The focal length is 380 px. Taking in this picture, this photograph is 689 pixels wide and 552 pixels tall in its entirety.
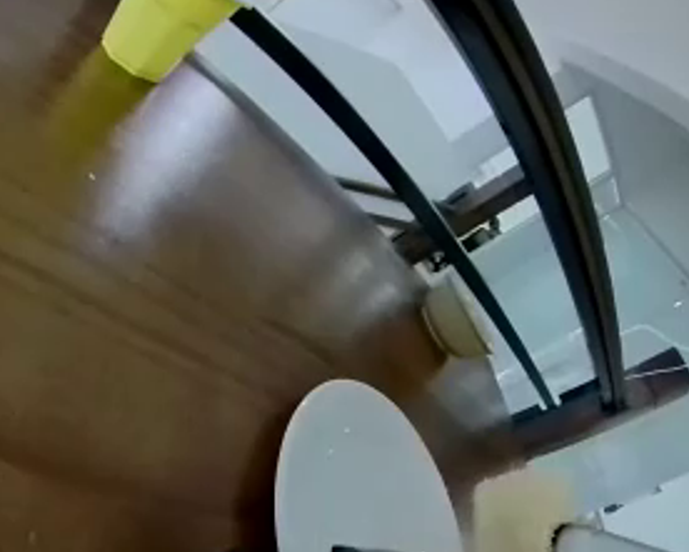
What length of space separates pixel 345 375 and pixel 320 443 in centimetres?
6.5

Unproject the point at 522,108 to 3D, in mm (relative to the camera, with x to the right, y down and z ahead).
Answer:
(242, -232, 502)

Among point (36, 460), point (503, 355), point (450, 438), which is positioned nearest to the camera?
point (36, 460)

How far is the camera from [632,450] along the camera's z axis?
2.636m

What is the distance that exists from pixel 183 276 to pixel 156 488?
0.089 metres

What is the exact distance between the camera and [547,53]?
2.946m

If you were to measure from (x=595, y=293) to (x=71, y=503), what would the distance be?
3.041ft

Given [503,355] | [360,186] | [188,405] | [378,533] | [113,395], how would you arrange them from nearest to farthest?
[113,395] → [188,405] → [378,533] → [360,186] → [503,355]

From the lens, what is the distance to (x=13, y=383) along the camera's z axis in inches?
2.85

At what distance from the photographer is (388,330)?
12.63 inches

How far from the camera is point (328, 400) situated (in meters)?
0.169

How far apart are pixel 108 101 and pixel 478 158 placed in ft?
11.946

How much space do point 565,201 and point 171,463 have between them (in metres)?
0.684

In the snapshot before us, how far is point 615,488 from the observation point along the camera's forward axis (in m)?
2.546

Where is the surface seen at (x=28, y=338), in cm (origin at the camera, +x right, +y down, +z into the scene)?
(-8.7, 1.3, 8.3)

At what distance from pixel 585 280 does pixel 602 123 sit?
3395 millimetres

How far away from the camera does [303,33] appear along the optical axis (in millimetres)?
1717

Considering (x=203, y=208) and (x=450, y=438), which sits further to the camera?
(x=450, y=438)

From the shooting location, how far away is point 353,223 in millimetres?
415

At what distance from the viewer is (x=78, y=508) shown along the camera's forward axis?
0.221 feet

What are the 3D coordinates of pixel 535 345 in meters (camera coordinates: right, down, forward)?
(1.978, 0.650, 3.721)

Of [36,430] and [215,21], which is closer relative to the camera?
[36,430]

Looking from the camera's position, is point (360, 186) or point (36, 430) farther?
point (360, 186)
